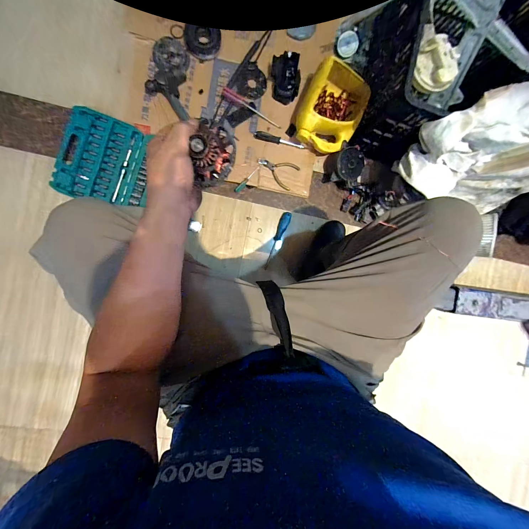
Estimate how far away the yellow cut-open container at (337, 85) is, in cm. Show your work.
Edges: (352, 70), (307, 147)
Actual size across the view ≈ 27.1 cm
Apparent size = √((352 - 307)² + (147 - 70)²) = 89 px
Focal length ≈ 240 px
Depth = focal length · actual size / apparent size = 240 · 27.1 / 89 = 73.1 cm
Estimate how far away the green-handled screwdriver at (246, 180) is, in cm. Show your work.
Edges: (259, 167), (234, 192)
Actual size across the view ≈ 11.2 cm
Apparent size = √((259 - 234)² + (192 - 167)²) = 35 px
Depth = focal length · actual size / apparent size = 240 · 11.2 / 35 = 76.8 cm
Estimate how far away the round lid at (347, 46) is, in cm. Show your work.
Edges: (347, 30), (347, 58)
Actual size across the view ≈ 9.0 cm
Apparent size = 58 - 30 = 28 px
Depth = focal length · actual size / apparent size = 240 · 9.0 / 28 = 77.1 cm
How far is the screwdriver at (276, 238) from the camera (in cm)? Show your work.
Edges: (288, 212), (265, 270)
Actual size across the view ≈ 20.7 cm
Apparent size = √((288 - 265)² + (270 - 212)²) = 62 px
Depth = focal length · actual size / apparent size = 240 · 20.7 / 62 = 80.1 cm
